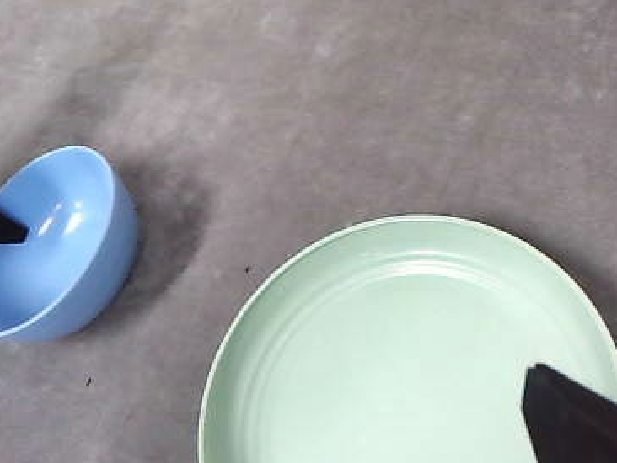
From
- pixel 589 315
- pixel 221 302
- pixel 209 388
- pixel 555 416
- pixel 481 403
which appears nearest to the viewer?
pixel 555 416

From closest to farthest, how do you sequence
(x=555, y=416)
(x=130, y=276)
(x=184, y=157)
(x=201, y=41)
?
(x=555, y=416)
(x=130, y=276)
(x=184, y=157)
(x=201, y=41)

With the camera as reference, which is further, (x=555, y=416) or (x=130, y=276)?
(x=130, y=276)

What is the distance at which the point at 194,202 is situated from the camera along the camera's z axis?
0.500m

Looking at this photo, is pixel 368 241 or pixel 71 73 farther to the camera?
pixel 71 73

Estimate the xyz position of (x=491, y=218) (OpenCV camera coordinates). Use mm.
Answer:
(95, -7, 407)

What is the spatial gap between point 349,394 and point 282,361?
0.044 m

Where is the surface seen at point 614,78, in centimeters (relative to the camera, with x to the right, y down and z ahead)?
(16.0, -8.1, 41.5)

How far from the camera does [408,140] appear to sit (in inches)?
17.81

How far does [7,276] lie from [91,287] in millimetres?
95

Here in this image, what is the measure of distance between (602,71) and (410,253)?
0.144 meters

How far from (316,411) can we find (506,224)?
0.137m

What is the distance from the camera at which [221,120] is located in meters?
0.528

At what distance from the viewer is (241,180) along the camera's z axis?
1.613 feet

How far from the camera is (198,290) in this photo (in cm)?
46.2

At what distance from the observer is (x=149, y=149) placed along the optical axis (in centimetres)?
54.6

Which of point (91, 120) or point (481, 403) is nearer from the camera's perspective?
point (481, 403)

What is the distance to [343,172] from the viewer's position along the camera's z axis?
461mm

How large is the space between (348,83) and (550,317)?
21.1cm

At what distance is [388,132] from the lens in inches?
18.16

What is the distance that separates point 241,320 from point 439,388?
0.340 feet

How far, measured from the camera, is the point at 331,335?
40.3cm

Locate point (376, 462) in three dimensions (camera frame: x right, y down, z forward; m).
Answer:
(0.031, 0.108, 0.364)
